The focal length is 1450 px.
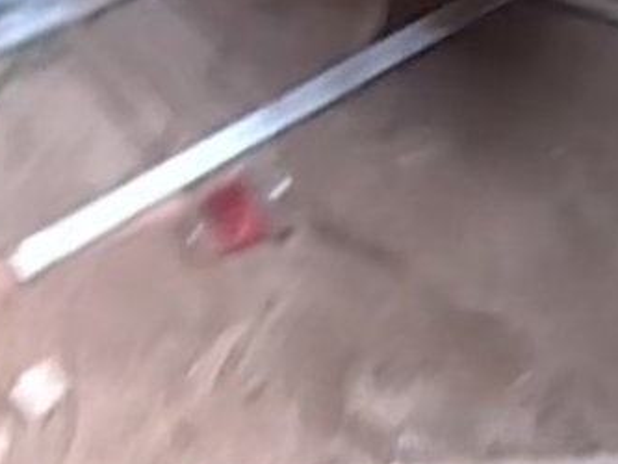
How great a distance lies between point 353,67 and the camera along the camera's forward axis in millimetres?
1717

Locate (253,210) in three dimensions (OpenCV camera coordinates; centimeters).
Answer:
(-6.2, -2.4, 162.8)

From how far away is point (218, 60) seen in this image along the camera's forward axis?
5.613 feet

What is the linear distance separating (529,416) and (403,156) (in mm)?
338

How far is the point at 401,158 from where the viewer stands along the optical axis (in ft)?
5.54

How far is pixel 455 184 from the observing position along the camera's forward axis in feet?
5.53

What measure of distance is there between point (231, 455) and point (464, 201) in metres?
0.41

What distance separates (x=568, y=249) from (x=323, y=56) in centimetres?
36.6

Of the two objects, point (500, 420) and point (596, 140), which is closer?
point (500, 420)

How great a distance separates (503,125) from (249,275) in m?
0.36

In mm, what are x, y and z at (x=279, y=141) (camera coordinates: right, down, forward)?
(-34, -102, 1661)

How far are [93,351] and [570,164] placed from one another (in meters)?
0.59

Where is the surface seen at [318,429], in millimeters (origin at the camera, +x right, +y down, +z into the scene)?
(10, 210, 1539)

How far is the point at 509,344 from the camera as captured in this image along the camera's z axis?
1595 millimetres

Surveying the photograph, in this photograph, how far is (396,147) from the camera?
169.2 centimetres

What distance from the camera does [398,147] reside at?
1.69 meters

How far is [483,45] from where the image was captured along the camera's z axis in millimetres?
1754

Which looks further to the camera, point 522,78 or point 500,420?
point 522,78

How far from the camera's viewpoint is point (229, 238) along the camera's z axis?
63.55 inches

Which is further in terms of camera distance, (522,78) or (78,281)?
(522,78)

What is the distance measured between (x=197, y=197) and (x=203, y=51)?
192mm
